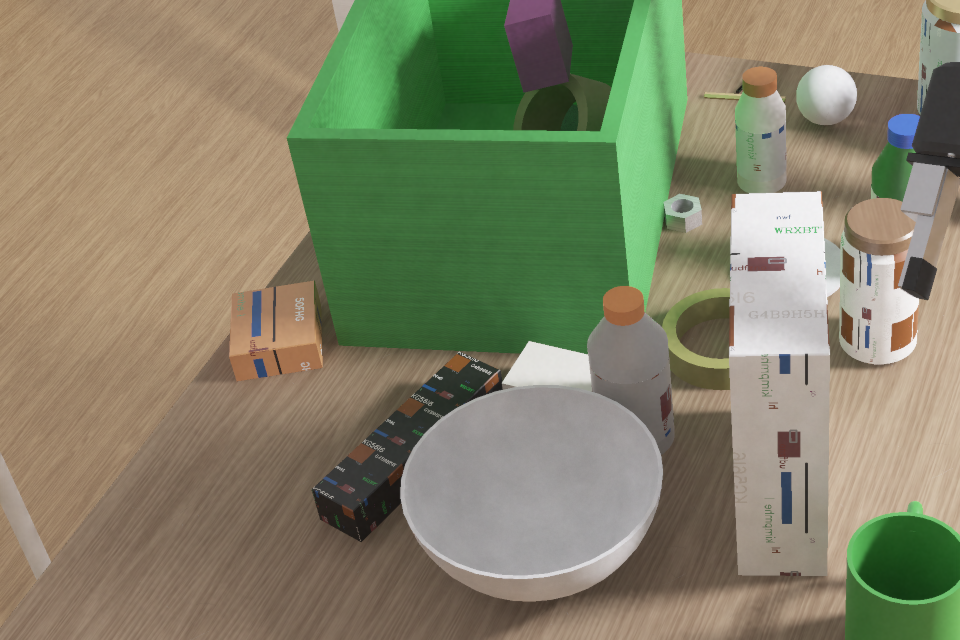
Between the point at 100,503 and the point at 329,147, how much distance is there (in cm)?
34.1

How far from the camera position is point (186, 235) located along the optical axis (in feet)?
9.621

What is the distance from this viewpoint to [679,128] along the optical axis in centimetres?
158.5

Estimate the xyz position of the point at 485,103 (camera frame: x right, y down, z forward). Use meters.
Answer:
(0.006, -0.221, 1.674)

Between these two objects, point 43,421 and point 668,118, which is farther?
point 43,421

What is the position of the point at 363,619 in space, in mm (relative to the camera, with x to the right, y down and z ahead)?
(-85, 218, 1194)

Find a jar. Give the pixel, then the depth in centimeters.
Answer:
[873,282], 126.0 centimeters

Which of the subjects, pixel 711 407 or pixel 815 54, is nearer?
pixel 711 407

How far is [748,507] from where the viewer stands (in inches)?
44.48

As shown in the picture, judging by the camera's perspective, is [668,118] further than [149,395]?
No

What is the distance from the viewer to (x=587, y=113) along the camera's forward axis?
4.767 ft

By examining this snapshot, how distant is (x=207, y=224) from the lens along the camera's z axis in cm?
294.9

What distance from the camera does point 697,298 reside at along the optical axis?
1.374 m

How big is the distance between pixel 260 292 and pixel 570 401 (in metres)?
0.343

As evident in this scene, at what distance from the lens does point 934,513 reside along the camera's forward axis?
1199 millimetres

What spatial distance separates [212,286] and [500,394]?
1641mm

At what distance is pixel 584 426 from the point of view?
1246mm

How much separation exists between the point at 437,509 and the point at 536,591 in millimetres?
131

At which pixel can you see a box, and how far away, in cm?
[779, 383], 104.9 cm
